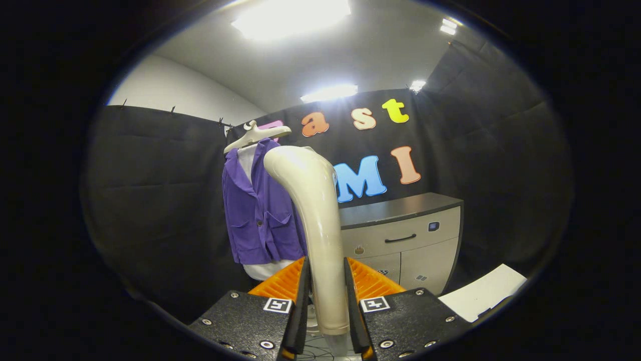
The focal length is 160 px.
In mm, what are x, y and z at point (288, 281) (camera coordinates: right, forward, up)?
(-26, 95, -76)

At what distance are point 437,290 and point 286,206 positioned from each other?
0.762 meters

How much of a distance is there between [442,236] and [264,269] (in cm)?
69.4

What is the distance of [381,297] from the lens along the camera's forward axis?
6.5 centimetres

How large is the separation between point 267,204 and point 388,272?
0.540 metres

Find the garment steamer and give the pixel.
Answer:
[321, 220]

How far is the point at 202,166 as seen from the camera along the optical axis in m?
1.029

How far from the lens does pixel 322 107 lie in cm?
123.9

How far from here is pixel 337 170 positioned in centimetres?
114.6

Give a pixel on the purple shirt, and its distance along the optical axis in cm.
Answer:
(258, 211), 59.1 cm

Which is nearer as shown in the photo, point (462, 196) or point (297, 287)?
point (297, 287)

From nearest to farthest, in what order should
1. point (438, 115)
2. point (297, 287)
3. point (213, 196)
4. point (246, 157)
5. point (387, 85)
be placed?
point (297, 287) < point (246, 157) < point (438, 115) < point (213, 196) < point (387, 85)

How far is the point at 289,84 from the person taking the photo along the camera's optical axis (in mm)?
2449

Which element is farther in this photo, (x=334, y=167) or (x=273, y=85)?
(x=273, y=85)

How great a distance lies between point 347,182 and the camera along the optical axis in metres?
1.114

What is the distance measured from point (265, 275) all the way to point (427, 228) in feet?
2.127

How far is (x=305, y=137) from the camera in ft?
4.090

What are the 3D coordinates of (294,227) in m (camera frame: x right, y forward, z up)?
(-0.114, 0.586, -0.173)

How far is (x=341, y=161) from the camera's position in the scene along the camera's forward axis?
3.750 ft

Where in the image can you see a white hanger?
(256, 135)

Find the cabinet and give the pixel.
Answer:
(406, 230)
